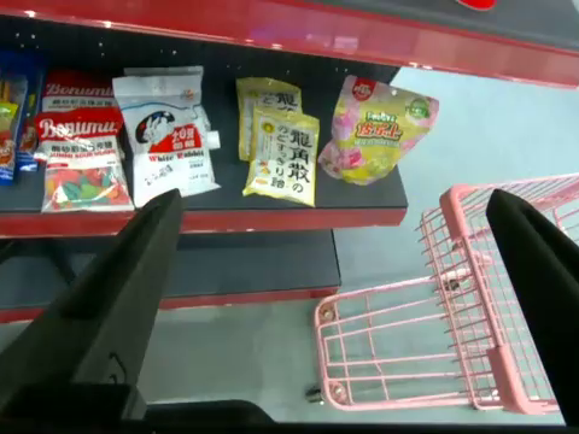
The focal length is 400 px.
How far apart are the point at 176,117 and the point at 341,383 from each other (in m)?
0.794

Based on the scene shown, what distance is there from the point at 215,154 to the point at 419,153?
1073 millimetres

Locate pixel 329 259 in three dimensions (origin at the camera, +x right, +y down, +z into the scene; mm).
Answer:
(114, 122, 1111)

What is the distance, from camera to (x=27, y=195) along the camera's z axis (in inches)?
23.61

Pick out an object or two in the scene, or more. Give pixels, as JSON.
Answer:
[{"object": "pink wire cart", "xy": [497, 300]}]

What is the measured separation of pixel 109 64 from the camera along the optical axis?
0.708m

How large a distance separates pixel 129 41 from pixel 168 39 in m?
0.063

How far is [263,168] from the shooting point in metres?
0.699

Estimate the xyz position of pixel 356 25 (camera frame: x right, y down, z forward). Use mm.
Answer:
(58, -166, 344)

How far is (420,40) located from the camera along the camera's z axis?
368mm

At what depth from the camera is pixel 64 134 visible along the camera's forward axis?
616 mm

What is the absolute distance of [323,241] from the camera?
1124 millimetres

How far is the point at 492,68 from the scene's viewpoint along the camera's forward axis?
41.0cm

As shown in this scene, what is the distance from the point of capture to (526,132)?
1.747 meters

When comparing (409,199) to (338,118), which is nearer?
(338,118)

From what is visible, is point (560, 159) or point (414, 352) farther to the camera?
point (560, 159)

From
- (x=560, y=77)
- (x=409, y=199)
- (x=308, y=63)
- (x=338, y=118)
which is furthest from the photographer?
(x=409, y=199)

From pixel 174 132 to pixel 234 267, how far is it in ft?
1.535
